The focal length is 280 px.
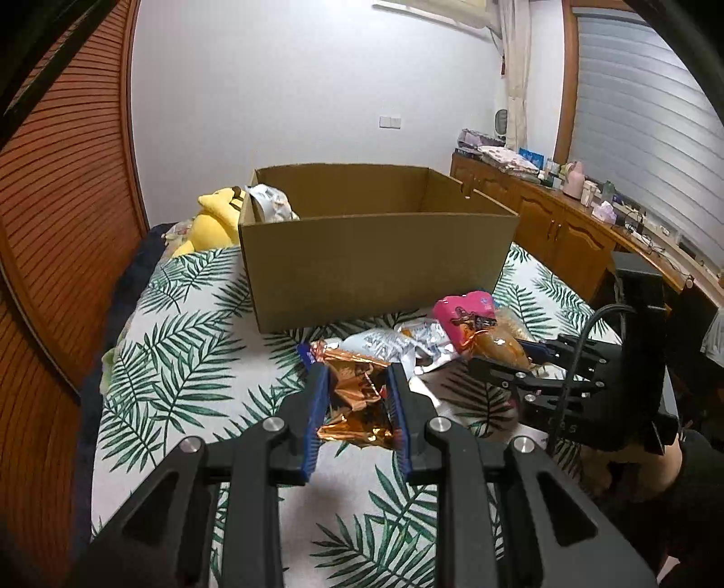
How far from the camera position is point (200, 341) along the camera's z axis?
0.259 m

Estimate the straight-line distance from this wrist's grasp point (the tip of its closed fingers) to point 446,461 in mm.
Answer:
71

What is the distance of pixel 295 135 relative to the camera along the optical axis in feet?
5.421

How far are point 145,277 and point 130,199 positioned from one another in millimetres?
376

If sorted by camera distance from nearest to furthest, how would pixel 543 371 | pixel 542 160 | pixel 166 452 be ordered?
1. pixel 166 452
2. pixel 543 371
3. pixel 542 160

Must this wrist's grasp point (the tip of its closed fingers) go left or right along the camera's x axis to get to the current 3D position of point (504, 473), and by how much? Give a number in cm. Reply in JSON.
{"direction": "right", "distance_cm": 4.4}

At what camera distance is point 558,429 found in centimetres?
11.8

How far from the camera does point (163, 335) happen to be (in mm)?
258

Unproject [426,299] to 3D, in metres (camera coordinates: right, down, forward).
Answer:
(0.078, -0.001, 0.321)

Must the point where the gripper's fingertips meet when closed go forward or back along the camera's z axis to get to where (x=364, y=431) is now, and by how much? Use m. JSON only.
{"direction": "back", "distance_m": 0.024}

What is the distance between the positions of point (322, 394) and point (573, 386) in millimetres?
158

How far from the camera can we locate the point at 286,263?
23.3 centimetres

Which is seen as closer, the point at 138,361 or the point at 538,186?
the point at 138,361

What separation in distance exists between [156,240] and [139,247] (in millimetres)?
89

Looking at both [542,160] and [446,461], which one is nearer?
[446,461]

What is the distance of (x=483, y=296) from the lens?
9.56 inches

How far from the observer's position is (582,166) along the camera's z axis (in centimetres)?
114.7

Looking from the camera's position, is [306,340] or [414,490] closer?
[414,490]

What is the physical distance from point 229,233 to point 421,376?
2.598 feet

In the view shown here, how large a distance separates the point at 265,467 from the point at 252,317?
10.04 inches

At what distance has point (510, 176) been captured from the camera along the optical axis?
1493mm

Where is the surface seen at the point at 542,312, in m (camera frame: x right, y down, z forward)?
(0.262, 0.018, 0.339)

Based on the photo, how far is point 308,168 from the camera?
397 millimetres

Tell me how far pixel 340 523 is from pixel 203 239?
86.9 centimetres

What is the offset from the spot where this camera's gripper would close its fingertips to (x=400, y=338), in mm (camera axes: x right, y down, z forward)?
(37, 1, 124)

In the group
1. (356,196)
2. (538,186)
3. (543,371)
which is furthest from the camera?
(538,186)

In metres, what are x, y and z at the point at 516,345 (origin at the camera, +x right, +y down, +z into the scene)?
(0.130, 0.038, 0.203)
